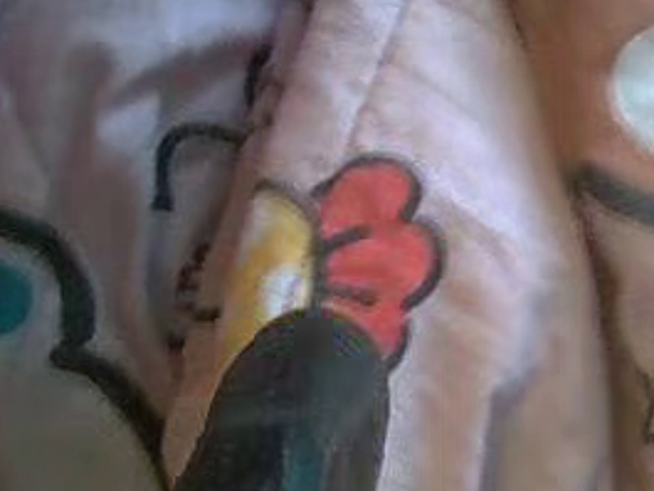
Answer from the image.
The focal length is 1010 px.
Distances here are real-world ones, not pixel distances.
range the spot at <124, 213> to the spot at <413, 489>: 5.0 in
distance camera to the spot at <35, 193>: 12.5 in
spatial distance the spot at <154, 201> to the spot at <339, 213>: 3.1 in
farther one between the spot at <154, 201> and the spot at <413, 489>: The spot at <154, 201>
